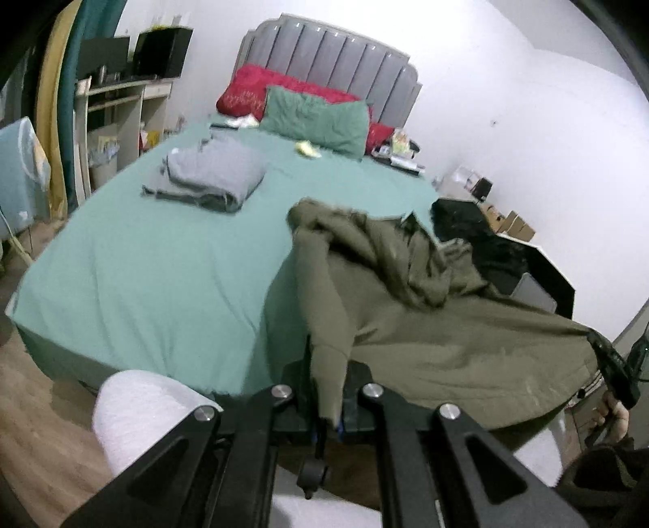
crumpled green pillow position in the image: <316, 118>
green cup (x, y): Not in view.
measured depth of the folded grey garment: 54 cm.
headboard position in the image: <324, 65>
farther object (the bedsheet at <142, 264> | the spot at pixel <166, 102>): The spot at pixel <166, 102>.
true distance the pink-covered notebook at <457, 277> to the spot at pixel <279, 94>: Not in this picture.
